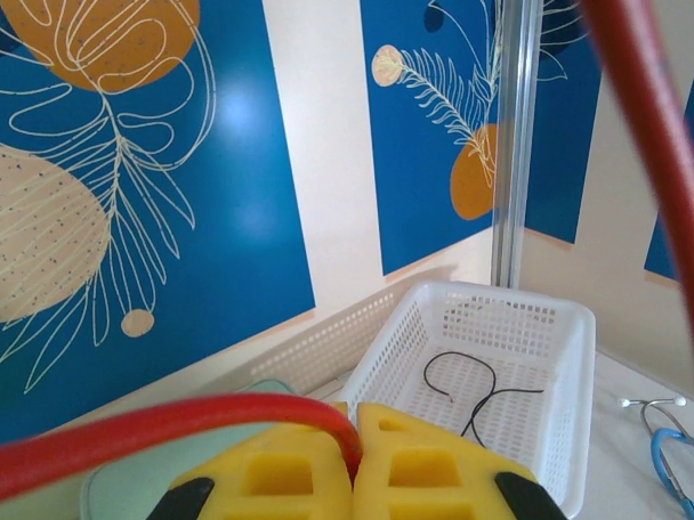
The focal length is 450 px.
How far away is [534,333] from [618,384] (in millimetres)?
130

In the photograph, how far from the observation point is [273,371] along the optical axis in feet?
2.167

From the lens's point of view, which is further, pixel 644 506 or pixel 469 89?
pixel 469 89

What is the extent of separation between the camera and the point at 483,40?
0.655m

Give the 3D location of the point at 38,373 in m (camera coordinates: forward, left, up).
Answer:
(0.477, 0.331, -0.122)

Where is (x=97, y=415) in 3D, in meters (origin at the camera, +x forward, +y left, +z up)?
(0.534, 0.299, -0.187)

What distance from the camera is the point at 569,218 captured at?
73.3 centimetres

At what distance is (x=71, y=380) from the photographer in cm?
50.0

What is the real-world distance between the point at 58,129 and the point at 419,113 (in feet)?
1.454

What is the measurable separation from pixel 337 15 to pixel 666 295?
593 millimetres

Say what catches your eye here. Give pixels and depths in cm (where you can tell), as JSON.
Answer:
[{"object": "red cable", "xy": [153, 428]}, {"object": "white basket", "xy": [558, 365], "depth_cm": 64.9}]

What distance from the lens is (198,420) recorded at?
48 mm

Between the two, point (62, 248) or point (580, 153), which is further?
point (580, 153)

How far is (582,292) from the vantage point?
2.483 feet

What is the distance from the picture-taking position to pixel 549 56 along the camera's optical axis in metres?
0.661

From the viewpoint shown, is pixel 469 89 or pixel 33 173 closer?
pixel 33 173

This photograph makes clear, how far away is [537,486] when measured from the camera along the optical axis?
6.0 centimetres

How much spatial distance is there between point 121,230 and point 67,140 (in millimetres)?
101
